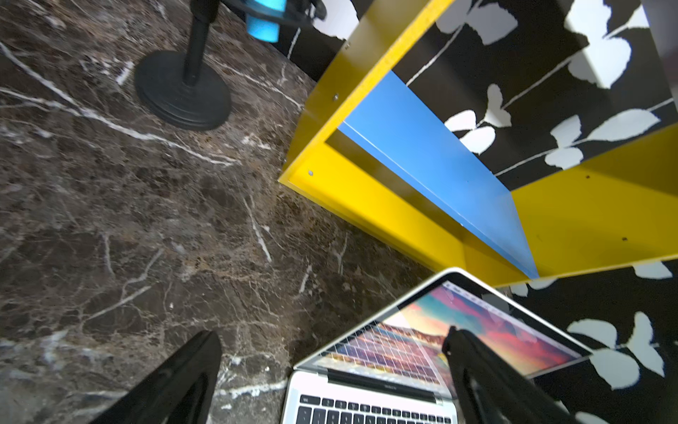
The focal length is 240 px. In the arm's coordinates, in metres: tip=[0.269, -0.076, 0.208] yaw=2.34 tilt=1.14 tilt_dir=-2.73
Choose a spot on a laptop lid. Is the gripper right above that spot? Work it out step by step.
Laptop lid: at (387, 355)
Spot straight below the gripper: (212, 352)
Error right in the picture ≈ 0.156 m
Error up in the picture ≈ -0.002 m
Picture right, in the arm's axes = (cos(yaw), sin(yaw)) = (cos(2.34), sin(2.34)) = (-0.696, 0.718)
Picture up, in the arm's axes = (-sin(yaw), cos(yaw)) = (-0.718, -0.696)
Move = error right · picture right + error up · picture up = 0.156 · (-0.696, 0.718) + (-0.002) · (-0.718, -0.696) = (-0.107, 0.113) m
Target = tip + move = (0.269, -0.076) + (-0.107, 0.113) = (0.162, 0.037) m
Length of the move = √((-0.107)² + 0.113²) = 0.156 m
Lined up (within 0.02 m)? 0.156 ≥ 0.02, so no
